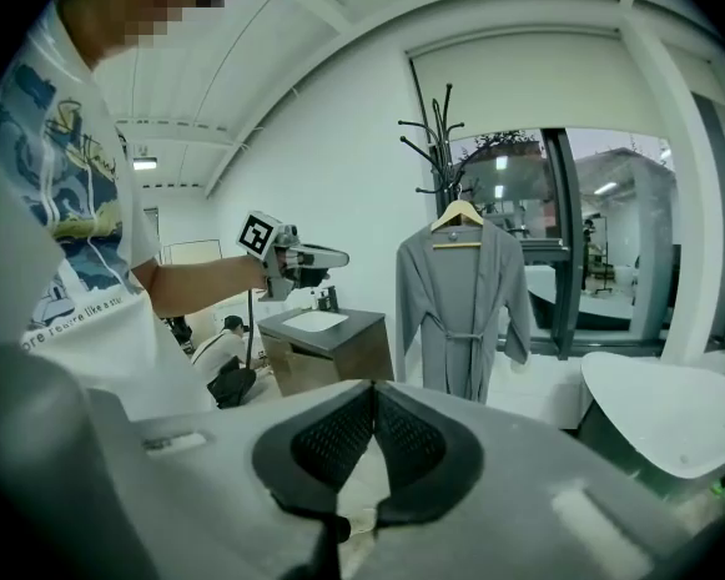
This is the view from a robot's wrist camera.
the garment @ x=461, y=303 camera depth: 61cm.
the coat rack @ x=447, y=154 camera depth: 55cm.
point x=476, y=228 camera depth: 55cm.
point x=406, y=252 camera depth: 60cm.
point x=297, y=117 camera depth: 123cm.
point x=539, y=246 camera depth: 75cm.
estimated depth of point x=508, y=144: 68cm.
